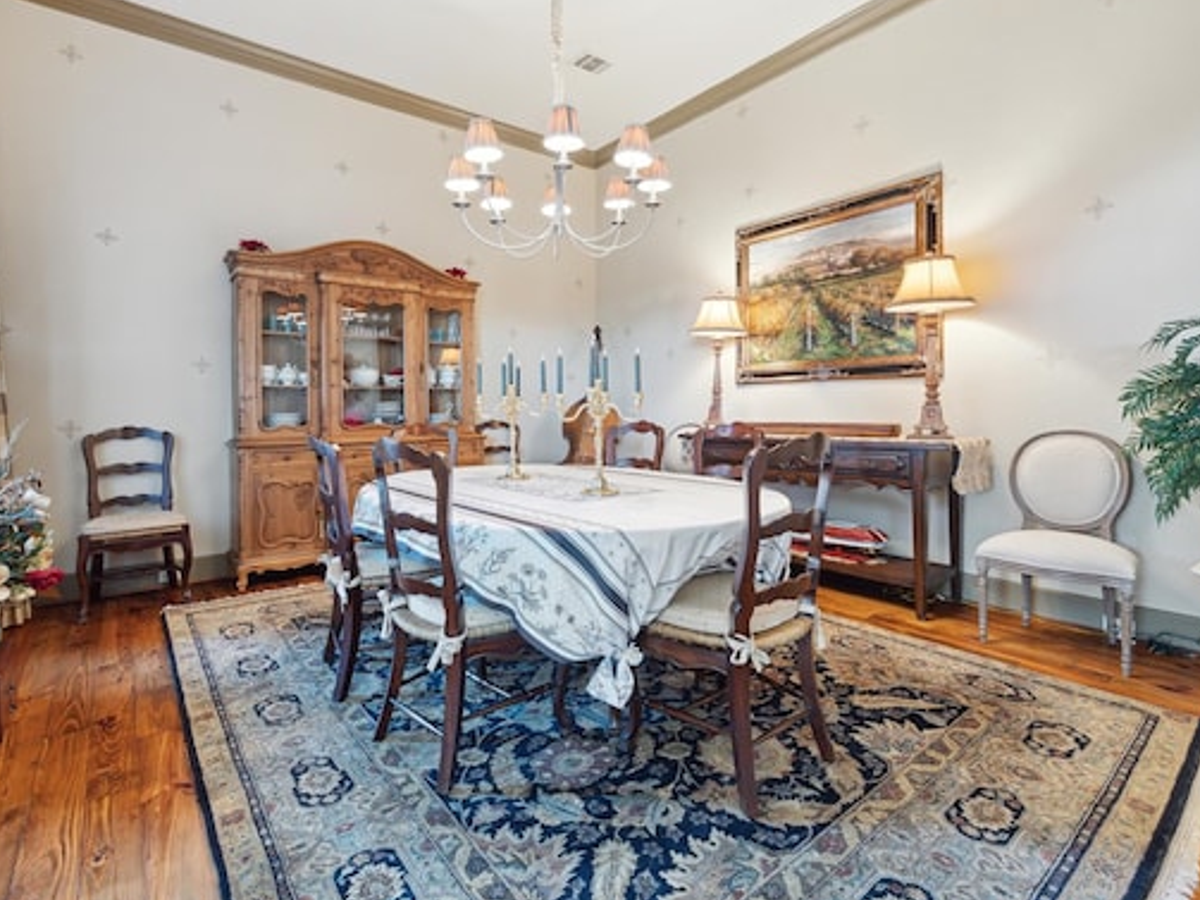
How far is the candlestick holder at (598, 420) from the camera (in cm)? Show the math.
Endpoints: (600, 379), (599, 497)
True size ≈ 38.7 cm
Apparent size = √((600 − 599)² + (497 − 379)²) = 118 px
Focal length ≈ 650 px
Depth = focal length × true size ÷ apparent size = 650 × 38.7 ÷ 118 = 213.2 cm
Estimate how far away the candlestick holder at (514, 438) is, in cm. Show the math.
Endpoints: (513, 383), (516, 480)
True size ≈ 37.4 cm
Apparent size = √((516 − 513)² + (480 − 383)²) = 97 px
Depth = focal length × true size ÷ apparent size = 650 × 37.4 ÷ 97 = 250.6 cm
